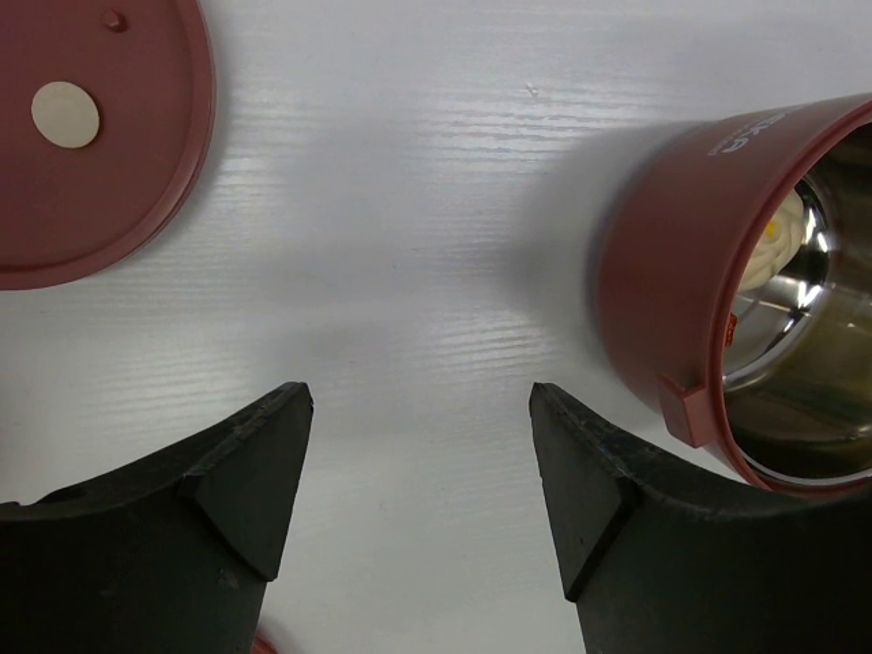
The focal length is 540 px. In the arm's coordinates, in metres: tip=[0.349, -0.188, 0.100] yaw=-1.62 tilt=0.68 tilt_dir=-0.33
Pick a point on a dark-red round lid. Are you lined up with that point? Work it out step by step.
Dark-red round lid: at (83, 205)
Going straight down, the gripper lands at: (382, 325)
Offset right in the image ≈ -0.107 m
Offset up in the image ≈ 0.053 m
Image right, in the arm's axes = (cos(yaw), sin(yaw)) = (cos(-1.62), sin(-1.62)) = (-0.049, -0.999)
Image up, in the arm's axes = (-sin(yaw), cos(yaw)) = (0.999, -0.049)
Move = offset right × image right + offset up × image up = -0.107 × (-0.049, -0.999) + 0.053 × (0.999, -0.049) = (0.058, 0.104) m
New position = tip + move = (0.349, -0.188) + (0.058, 0.104) = (0.407, -0.084) m
Distance to move = √(0.058² + 0.104²) = 0.119 m
Lined up (within 0.02 m)? 0.119 ≥ 0.02, so no
